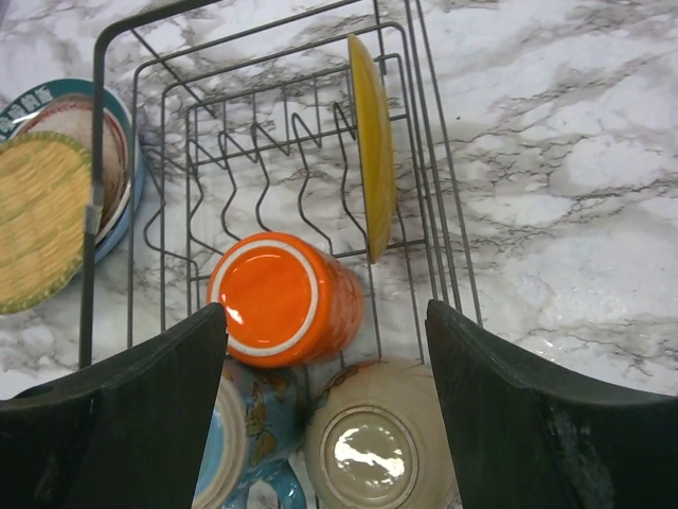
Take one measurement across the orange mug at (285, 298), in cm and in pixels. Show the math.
True size ≈ 7.9 cm
Edge pixels: (276, 233), (294, 364)
Size in pixels = √((294 - 276)² + (364 - 233)²) = 132 px
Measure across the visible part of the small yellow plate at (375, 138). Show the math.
True size ≈ 12.1 cm
Edge pixels: (366, 47), (385, 249)
Size in pixels = √((385 - 366)² + (249 - 47)²) = 203 px
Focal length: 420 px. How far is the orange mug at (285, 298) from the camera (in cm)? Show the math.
Depth = focal length × true size / size in pixels = 420 × 7.9 / 132 = 25.1 cm
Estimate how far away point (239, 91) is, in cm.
42.0
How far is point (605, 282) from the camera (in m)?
0.30
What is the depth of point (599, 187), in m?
0.32
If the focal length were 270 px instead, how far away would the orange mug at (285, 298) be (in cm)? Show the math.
Depth = focal length × true size / size in pixels = 270 × 7.9 / 132 = 16.2 cm
